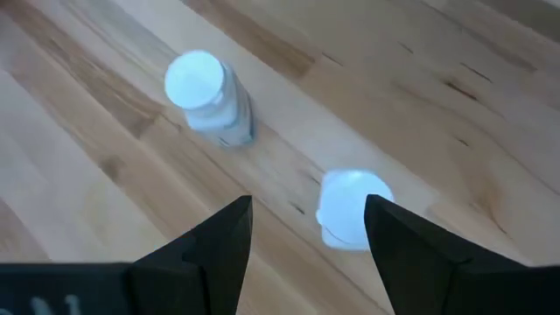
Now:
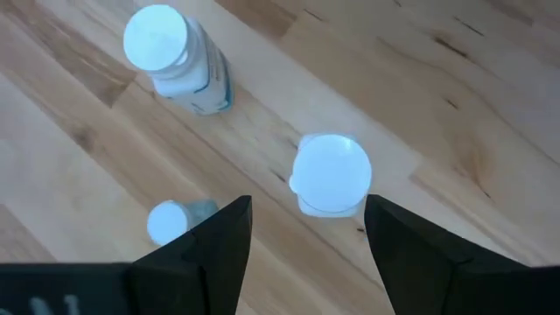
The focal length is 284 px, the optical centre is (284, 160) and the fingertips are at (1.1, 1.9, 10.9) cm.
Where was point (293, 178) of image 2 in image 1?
[319, 212]
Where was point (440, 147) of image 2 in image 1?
[455, 183]
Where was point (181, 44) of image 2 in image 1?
[217, 85]
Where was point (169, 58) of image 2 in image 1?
[205, 97]
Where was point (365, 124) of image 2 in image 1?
[382, 160]
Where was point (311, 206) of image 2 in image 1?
[337, 237]
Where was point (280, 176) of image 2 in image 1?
[299, 208]
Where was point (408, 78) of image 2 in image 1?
[421, 118]
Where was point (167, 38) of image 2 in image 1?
[205, 81]
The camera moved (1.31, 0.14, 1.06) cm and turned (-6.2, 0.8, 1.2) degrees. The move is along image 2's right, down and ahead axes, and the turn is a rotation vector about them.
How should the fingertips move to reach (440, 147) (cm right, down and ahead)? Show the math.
In image 1: (455, 183)
Lens distortion: small
Corrected for the turn = (455, 183) rotated by (6.2, -0.8, -1.2) degrees = (449, 149)
Disparity in x = 449 − 440 = 9 px, too small to triangulate
Depth ≈ 21.4 cm
Right of the camera = (x − centre x) × depth / focal length = (440 − 284) × 21.4 / 284 = 11.8 cm
Down from the camera = (y − centre y) × depth / focal length = (147 − 160) × 21.4 / 284 = -1.0 cm
From the fingertips = (right, down, depth) − fingertips = (11.8, -1.0, 21.4) − (1.1, 1.9, 10.9) = (10.7, -2.9, 10.5) cm
Would closing now pinch that exact spot? no
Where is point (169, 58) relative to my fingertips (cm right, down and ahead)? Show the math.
In image 1: (205, 97)
Lens distortion: small
Corrected for the turn = (205, 97) rotated by (6.2, -0.8, -1.2) degrees = (197, 65)
Disparity in x = 197 − 169 = 28 px
Pixels from centre = 197 − 284 = -87 px
Depth = (focal length × move right − pixels from centre × move ahead) / disparity = (284 × 1.31 − (-87) × 1.06) / 28 = (372.04 − (-92.22)) / 28 = 464.26 / 28 = 16.6 cm
Right of the camera = (x − centre x) × depth / focal length = (169 − 284) × 16.6 / 284 = -6.7 cm
Down from the camera = (y − centre y) × depth / focal length = (58 − 160) × 16.6 / 284 = -6.0 cm
From the fingertips = (right, down, depth) − fingertips = (-6.7, -6.0, 16.6) − (1.1, 1.9, 10.9) = (-7.8, -7.9, 5.7) cm
Would closing now pinch that exact spot? no
